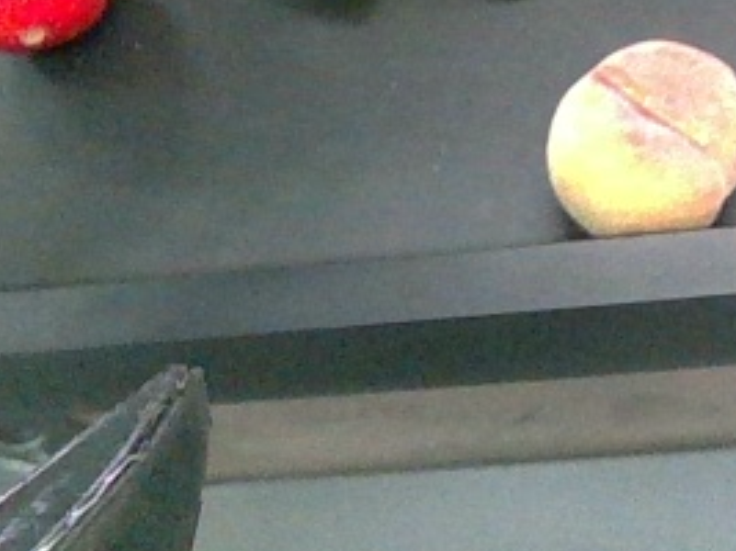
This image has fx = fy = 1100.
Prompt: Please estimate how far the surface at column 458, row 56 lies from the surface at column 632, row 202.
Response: They're about 13.4 centimeters apart.

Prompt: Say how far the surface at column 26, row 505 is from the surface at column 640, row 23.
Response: roughly 40.9 centimeters

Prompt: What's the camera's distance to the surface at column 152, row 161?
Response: Approximately 49.8 centimeters.

